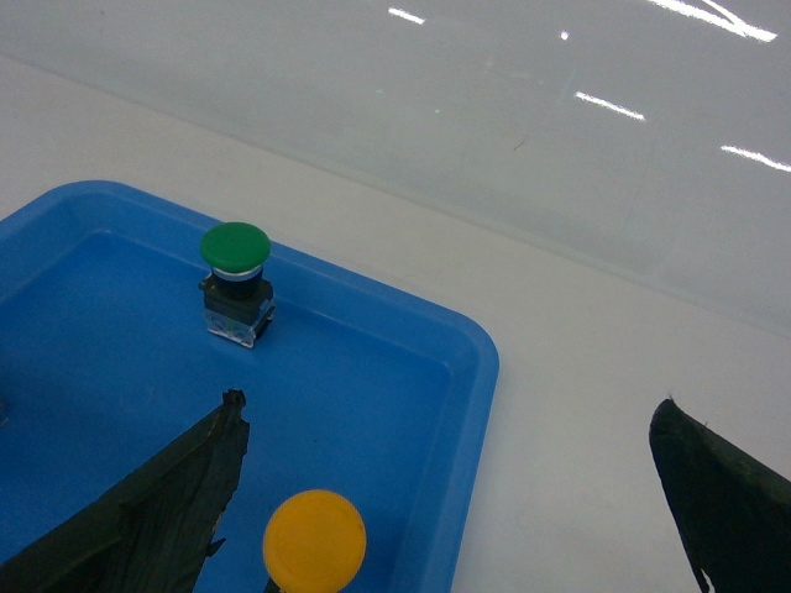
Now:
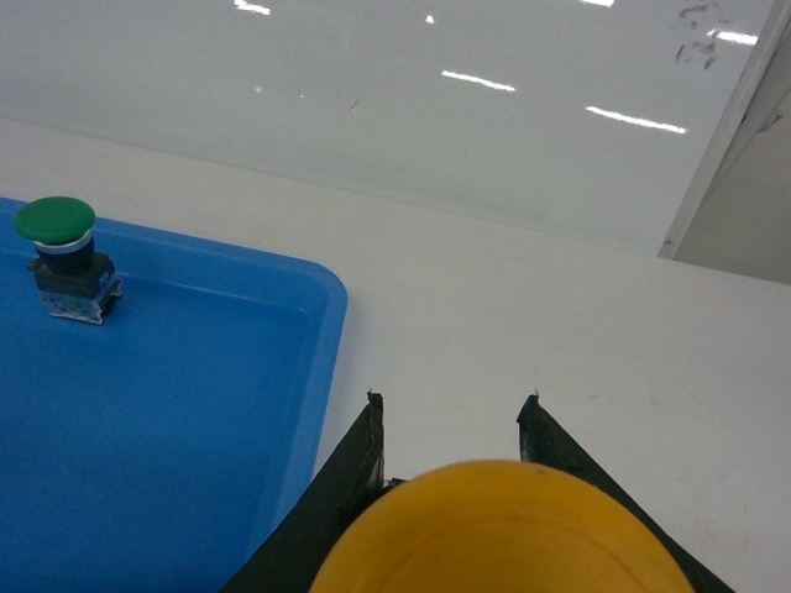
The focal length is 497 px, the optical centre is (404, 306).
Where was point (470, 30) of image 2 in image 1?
[668, 79]
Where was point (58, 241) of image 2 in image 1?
[234, 269]
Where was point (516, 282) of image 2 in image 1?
[672, 363]
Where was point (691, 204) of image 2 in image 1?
out of view
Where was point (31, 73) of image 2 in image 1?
[216, 80]
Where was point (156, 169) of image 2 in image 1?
[312, 185]
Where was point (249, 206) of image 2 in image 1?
[397, 236]
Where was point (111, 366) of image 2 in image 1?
[257, 395]
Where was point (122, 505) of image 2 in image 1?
[255, 555]
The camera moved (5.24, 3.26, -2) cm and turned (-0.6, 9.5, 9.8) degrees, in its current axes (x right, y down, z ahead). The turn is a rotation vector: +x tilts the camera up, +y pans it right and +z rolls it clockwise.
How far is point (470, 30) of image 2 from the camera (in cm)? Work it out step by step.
Match in image 1: (668, 79)
Lens distortion: small
Corrected for the turn = (668, 79) rotated by (0.6, -9.5, -9.8) degrees = (532, 55)
Shift in x = 532 - 470 = 62 px
Pixels from centre = 532 - 404 = 128 px
Depth = (focal length * move right - pixels from centre * move ahead) / shift = (497 * 5.24 - 128 * (-2)) / 62 = (2604.28 - (-256)) / 62 = 2860.28 / 62 = 46.1 cm
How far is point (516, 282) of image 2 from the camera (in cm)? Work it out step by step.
Match in image 1: (672, 363)
Lens distortion: small
Corrected for the turn = (672, 363) rotated by (0.6, -9.5, -9.8) degrees = (579, 318)
Shift in x = 579 - 516 = 63 px
Pixels from centre = 579 - 404 = 175 px
Depth = (focal length * move right - pixels from centre * move ahead) / shift = (497 * 5.24 - 175 * (-2)) / 63 = (2604.28 - (-350)) / 63 = 2954.28 / 63 = 46.9 cm
